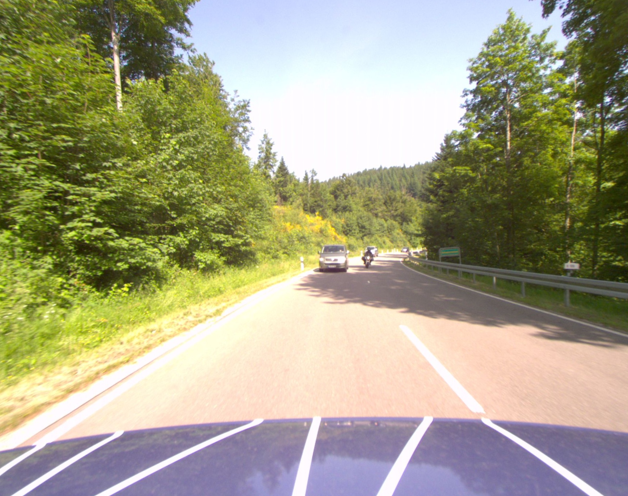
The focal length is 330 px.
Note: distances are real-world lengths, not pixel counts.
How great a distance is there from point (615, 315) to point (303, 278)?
1357 centimetres

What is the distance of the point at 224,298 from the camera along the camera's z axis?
39.0 ft

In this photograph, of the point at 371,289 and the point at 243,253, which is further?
the point at 243,253

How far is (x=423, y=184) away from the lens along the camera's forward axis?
1896 inches

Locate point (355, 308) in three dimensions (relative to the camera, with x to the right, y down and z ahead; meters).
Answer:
(1.20, 1.69, 9.21)

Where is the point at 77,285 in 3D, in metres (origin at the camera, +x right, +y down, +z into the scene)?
(-6.19, 0.99, 8.71)

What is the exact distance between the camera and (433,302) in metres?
10.0

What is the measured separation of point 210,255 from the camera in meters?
17.1

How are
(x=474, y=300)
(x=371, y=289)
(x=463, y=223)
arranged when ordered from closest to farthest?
(x=474, y=300) < (x=371, y=289) < (x=463, y=223)

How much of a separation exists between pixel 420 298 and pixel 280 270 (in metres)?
14.6

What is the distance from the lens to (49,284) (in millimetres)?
6913

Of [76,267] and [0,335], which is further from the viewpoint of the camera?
[76,267]

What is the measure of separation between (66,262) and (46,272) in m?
2.32

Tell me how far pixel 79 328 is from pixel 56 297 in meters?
1.65

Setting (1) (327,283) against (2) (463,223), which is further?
(2) (463,223)

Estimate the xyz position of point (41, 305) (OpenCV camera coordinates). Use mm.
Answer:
(-5780, 1226, 7058)

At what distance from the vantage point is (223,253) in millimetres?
18347

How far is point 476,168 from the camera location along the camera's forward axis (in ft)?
87.2

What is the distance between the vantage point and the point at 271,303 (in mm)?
10334

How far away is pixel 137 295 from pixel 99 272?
5.18ft

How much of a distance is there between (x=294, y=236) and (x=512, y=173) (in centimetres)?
2440

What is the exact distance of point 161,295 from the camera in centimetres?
1095

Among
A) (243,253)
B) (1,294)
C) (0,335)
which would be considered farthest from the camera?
(243,253)
